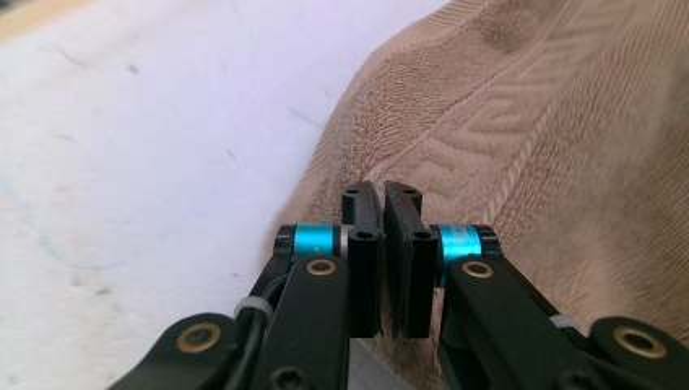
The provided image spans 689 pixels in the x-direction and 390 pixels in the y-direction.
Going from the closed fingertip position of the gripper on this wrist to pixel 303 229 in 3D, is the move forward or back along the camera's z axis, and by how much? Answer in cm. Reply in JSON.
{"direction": "back", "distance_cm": 2.7}

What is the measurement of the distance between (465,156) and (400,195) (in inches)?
3.16

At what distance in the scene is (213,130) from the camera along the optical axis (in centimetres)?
19.4

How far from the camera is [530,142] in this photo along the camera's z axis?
165mm

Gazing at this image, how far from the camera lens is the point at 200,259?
0.516 feet

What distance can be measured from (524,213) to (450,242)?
0.275 ft

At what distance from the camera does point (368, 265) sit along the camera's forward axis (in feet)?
0.27

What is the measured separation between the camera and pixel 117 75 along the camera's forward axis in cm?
22.0

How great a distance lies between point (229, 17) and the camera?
24.6cm

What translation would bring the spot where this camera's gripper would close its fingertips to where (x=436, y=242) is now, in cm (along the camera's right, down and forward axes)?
(1.1, 0.3, -3.4)

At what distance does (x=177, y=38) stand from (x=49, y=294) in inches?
6.80

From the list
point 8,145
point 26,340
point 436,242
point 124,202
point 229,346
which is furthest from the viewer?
point 8,145

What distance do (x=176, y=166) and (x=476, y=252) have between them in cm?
15.9

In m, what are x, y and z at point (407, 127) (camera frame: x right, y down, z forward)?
(0.031, -0.033, 0.174)

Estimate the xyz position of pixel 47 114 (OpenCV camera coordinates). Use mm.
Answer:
(-174, -47, 205)

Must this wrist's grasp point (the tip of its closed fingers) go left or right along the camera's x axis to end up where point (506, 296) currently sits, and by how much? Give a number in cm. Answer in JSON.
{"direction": "right", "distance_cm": 2.0}

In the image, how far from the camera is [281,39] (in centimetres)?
23.2

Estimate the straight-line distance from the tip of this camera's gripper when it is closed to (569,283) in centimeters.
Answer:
8.1

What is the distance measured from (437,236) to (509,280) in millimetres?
18

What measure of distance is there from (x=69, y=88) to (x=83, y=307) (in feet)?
0.48

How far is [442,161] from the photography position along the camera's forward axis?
16.7 centimetres

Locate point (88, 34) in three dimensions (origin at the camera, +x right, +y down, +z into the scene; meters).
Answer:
(-0.177, -0.111, 0.242)

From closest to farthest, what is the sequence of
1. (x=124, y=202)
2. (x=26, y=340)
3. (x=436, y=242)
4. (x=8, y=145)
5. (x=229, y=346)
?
(x=229, y=346)
(x=436, y=242)
(x=26, y=340)
(x=124, y=202)
(x=8, y=145)

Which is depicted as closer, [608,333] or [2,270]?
[608,333]

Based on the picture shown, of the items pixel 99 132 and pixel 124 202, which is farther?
pixel 99 132

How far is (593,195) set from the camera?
0.15 metres

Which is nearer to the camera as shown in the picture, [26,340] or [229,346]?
[229,346]
